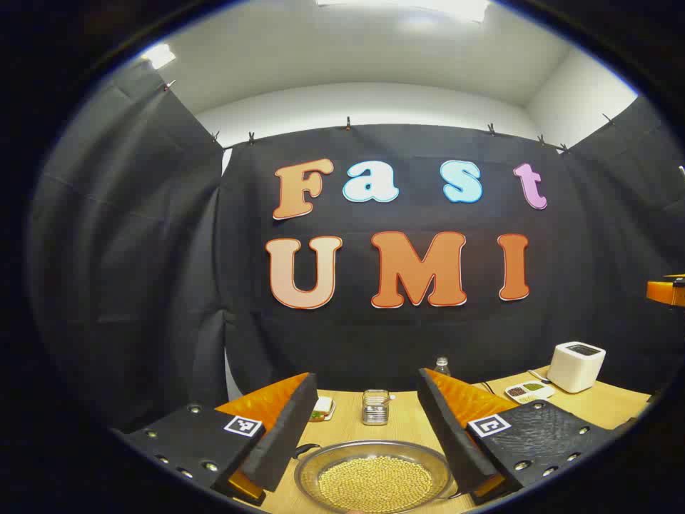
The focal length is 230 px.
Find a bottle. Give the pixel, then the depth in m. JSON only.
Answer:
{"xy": [442, 366], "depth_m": 0.532}

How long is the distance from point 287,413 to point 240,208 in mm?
1071

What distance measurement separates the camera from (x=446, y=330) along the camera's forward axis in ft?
2.564

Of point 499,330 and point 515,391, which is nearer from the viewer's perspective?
point 515,391

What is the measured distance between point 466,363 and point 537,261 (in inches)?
23.96

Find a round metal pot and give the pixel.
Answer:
(374,457)

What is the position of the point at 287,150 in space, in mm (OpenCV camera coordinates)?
(-290, -616, 1028)

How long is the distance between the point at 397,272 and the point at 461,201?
17.52 inches

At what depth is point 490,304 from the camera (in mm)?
763

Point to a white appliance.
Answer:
(576, 366)

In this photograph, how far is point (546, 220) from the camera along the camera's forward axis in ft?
2.493

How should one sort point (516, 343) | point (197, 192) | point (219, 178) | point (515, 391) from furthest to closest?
point (219, 178)
point (197, 192)
point (516, 343)
point (515, 391)

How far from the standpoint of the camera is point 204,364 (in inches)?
28.13

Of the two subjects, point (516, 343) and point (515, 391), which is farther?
point (516, 343)

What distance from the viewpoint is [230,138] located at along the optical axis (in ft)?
3.673

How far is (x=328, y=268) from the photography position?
885 millimetres

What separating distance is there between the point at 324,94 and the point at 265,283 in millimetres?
1326

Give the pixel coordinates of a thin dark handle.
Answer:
(304, 449)

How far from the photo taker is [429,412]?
9.5 centimetres

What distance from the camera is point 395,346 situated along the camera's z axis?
80.8 centimetres

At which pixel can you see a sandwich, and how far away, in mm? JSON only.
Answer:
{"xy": [321, 409], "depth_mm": 536}

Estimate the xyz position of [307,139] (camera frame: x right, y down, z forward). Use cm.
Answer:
(-19.2, -68.6, 102.7)

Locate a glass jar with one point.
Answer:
[374, 407]
